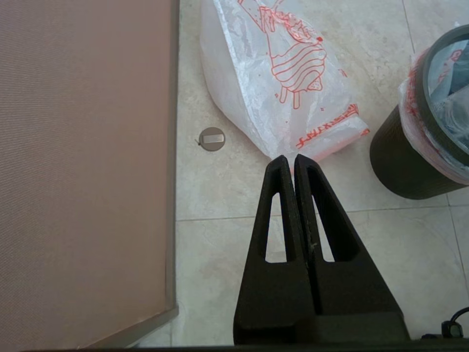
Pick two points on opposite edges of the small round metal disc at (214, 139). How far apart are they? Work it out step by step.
Actual size ≈ 5.8 cm
Edge pixels: (199, 139), (224, 139)
Size in the image = 224 - 199 = 25 px
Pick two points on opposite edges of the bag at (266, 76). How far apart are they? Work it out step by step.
Actual size ≈ 28.0 cm
Edge pixels: (217, 105), (326, 43)
Size in the image = sqrt((326 - 217)^2 + (105 - 43)^2) = 125 px
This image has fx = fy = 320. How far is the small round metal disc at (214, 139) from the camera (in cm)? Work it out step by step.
Depth = focal length * actual size / size in the image = 320 * 5.8 / 25 = 74.2 cm
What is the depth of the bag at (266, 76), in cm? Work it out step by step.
Depth = focal length * actual size / size in the image = 320 * 28.0 / 125 = 71.7 cm
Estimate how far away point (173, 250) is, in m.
0.62
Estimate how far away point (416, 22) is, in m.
0.89
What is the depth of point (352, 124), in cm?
63.6
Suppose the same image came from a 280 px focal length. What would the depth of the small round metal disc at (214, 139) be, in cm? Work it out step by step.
Depth = focal length * actual size / size in the image = 280 * 5.8 / 25 = 65.0 cm
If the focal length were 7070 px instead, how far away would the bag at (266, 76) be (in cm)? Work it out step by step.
Depth = focal length * actual size / size in the image = 7070 * 28.0 / 125 = 1583.7 cm
